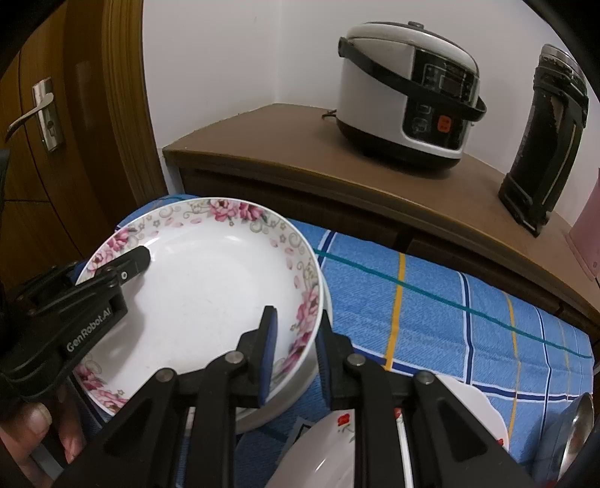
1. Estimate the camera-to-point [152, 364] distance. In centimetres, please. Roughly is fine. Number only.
12
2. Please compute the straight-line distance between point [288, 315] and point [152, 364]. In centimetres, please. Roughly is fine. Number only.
10
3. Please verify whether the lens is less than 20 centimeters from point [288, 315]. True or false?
true
